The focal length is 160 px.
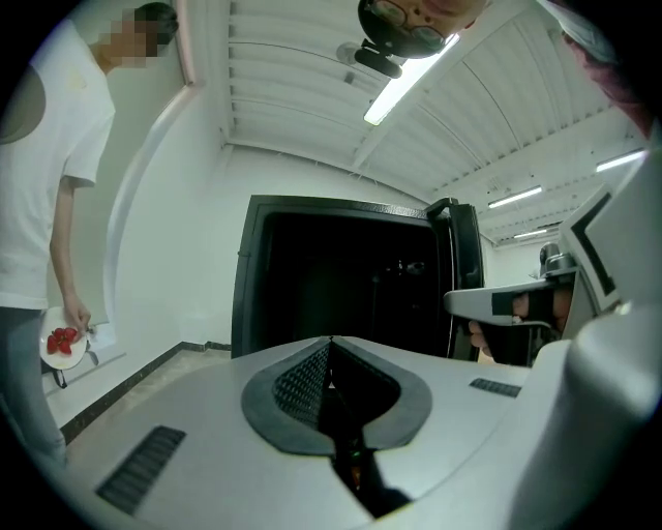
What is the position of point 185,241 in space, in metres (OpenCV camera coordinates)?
(-1.597, -0.229, 1.355)

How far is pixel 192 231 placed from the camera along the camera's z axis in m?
1.480

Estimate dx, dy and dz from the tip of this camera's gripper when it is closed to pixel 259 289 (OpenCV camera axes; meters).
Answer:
(-0.128, -0.008, 0.139)

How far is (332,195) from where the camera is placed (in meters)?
2.265

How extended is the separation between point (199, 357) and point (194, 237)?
135.5cm

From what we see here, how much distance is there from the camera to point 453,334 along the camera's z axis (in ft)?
0.684

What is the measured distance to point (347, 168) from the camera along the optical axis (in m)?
2.351

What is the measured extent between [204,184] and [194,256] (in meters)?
0.890

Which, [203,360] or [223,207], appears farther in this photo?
[223,207]

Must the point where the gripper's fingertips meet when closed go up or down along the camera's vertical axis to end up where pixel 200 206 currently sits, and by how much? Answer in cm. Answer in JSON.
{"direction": "up", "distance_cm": 74.6}

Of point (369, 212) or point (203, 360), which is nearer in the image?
point (369, 212)

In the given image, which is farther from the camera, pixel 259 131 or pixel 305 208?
pixel 259 131

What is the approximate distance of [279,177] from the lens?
1.997 meters

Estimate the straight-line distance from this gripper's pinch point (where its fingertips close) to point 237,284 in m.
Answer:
0.203

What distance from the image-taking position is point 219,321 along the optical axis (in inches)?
61.28

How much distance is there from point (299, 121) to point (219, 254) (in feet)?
6.536

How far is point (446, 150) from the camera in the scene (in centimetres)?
187.8

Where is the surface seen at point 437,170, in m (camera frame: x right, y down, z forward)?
(2.002, -1.735, 2.354)

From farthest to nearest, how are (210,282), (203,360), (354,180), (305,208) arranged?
(354,180), (210,282), (203,360), (305,208)

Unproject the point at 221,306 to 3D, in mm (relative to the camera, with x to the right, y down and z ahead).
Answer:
(-1274, 524, 1588)

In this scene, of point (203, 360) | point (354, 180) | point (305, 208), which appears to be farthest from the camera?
point (354, 180)

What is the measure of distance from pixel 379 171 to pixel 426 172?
0.941m

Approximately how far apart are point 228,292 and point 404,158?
3343 mm

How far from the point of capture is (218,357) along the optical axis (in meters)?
1.271

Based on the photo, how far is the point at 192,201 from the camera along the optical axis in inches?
52.72

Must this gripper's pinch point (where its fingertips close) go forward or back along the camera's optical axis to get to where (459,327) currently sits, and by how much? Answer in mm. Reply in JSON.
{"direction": "forward", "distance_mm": 97}

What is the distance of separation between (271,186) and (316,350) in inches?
90.22
